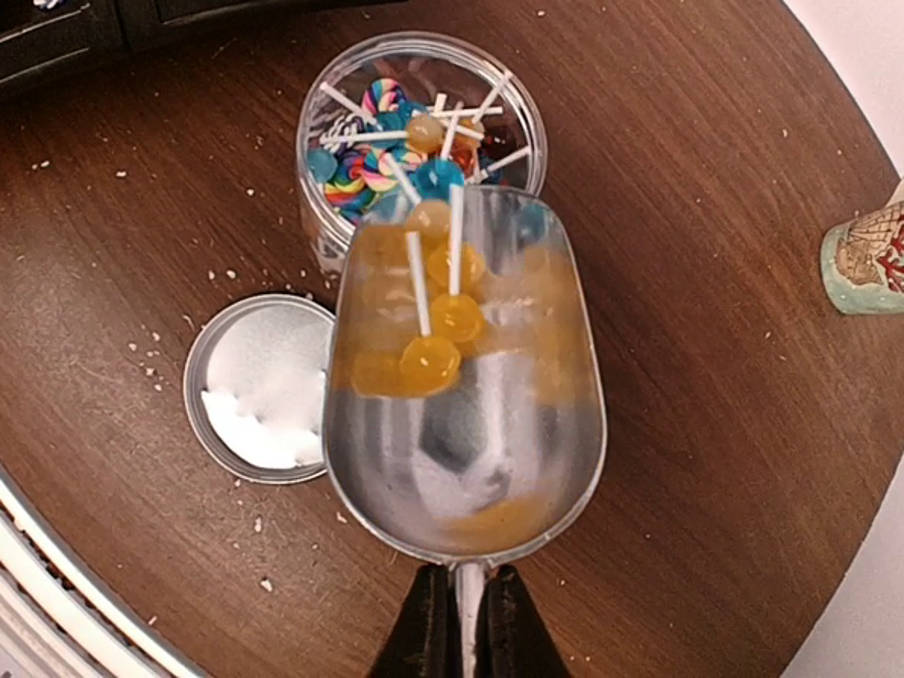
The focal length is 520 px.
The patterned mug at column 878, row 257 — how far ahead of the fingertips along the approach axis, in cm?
21 cm
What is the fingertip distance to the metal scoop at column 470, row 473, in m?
0.02 m
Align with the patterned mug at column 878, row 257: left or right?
Right
